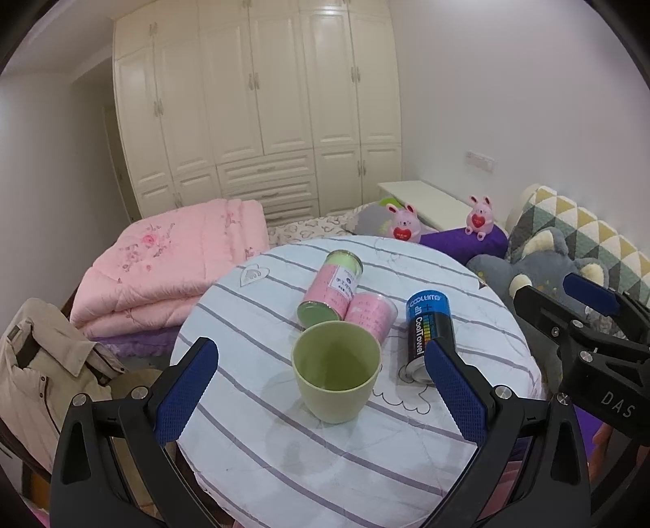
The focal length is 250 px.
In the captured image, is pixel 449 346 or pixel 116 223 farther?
pixel 116 223

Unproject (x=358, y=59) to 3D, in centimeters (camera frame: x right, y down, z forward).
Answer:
(31.4, -168.9, 149.8)

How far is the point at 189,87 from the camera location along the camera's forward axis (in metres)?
1.36

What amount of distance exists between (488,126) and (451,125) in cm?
34.4

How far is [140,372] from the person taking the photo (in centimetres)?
59.9

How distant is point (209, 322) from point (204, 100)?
1.88 metres

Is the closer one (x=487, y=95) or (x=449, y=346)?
(x=449, y=346)

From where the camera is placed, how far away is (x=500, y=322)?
32.2 centimetres

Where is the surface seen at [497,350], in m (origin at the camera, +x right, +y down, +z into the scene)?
(0.258, 0.120, 0.282)

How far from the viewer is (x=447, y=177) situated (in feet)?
4.90

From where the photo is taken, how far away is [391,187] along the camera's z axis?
1.69 metres

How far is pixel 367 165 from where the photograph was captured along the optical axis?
6.695 ft

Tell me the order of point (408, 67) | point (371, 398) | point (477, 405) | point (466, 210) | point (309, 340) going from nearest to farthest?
point (477, 405), point (309, 340), point (371, 398), point (466, 210), point (408, 67)

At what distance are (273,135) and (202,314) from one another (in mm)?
1762

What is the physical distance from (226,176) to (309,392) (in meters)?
2.00

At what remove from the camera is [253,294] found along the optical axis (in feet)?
1.46

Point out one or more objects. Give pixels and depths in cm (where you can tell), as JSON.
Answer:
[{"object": "round striped table", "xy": [284, 455], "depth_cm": 20.9}, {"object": "blue can", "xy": [427, 329], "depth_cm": 27.1}, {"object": "beige jacket", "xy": [45, 374]}, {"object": "light green cup", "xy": [336, 370], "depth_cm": 27.3}, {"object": "folded pink quilt", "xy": [171, 264], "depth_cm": 87.5}]

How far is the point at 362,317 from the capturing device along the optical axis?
306mm
